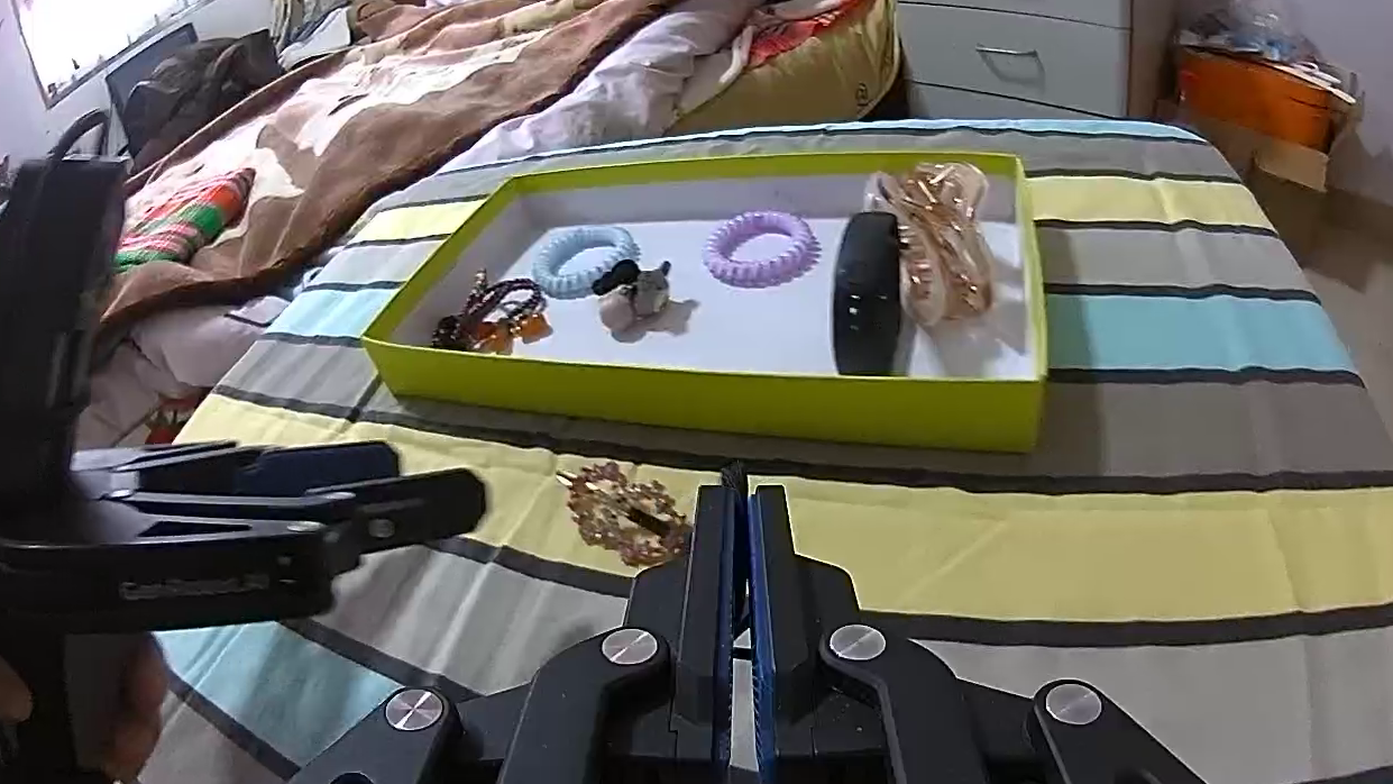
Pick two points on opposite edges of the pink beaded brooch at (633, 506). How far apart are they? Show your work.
Actual size: about 3.3 cm
Opposite edges: (580, 534), (666, 490)
Size in pixels = sqrt((666 - 580)^2 + (534 - 490)^2) = 97 px
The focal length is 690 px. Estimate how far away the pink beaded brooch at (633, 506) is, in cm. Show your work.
Distance = focal length * actual size / size in pixels = 690 * 3.3 / 97 = 23.5 cm
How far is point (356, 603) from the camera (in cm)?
20.8
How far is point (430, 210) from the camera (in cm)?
45.9
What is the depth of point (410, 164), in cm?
68.1
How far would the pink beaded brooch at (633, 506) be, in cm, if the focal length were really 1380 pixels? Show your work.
Distance = focal length * actual size / size in pixels = 1380 * 3.3 / 97 = 46.9 cm
